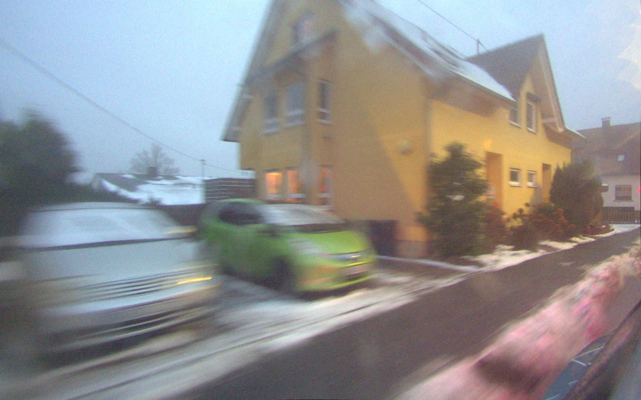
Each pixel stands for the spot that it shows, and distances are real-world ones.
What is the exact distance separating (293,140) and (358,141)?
231 centimetres

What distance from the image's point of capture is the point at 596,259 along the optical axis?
26.3 ft

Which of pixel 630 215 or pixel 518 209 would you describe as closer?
pixel 518 209

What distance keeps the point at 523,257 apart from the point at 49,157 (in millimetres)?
11875

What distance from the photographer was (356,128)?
401 inches

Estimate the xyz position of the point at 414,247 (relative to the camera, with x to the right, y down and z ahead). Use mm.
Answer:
(2572, 1299, 8700)

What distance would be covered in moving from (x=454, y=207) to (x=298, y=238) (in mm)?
4484

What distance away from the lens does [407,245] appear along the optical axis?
8851 mm

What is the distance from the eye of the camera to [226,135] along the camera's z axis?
16184 millimetres

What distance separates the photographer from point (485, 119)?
420 inches

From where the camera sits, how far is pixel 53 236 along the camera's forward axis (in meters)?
3.58

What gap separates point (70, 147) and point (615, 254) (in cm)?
1558

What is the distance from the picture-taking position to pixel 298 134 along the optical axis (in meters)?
11.0

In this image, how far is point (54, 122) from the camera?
984cm

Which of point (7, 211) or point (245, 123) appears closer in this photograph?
point (7, 211)

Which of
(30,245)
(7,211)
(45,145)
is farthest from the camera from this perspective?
(45,145)

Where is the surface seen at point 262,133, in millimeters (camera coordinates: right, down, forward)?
(-2044, -2289, 12643)

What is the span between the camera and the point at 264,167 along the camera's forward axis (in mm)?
12635

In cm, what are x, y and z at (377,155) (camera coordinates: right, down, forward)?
(177, -112, 958)

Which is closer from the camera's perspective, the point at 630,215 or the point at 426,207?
the point at 426,207

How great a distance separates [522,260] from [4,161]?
1301 cm

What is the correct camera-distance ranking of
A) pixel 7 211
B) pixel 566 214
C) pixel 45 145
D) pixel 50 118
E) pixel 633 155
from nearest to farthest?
1. pixel 7 211
2. pixel 45 145
3. pixel 50 118
4. pixel 566 214
5. pixel 633 155

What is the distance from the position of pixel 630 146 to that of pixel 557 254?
32.3 metres
